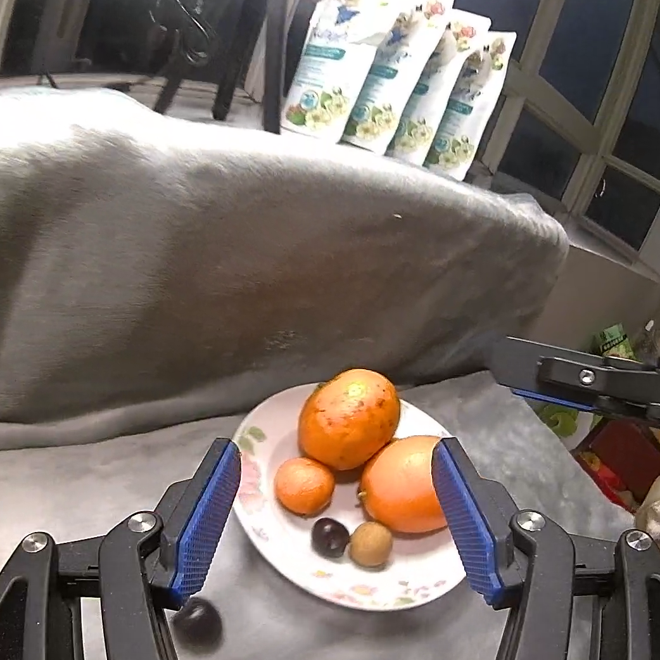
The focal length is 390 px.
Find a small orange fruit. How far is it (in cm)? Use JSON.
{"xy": [303, 484], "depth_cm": 22.0}
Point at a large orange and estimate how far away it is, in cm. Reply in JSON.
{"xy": [398, 496], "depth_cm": 21.4}
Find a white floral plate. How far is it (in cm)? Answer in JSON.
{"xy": [423, 571], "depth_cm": 20.6}
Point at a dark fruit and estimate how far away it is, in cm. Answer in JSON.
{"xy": [331, 536], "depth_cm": 20.7}
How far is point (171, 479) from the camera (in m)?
0.22
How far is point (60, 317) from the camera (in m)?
0.17
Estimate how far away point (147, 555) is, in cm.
6.8
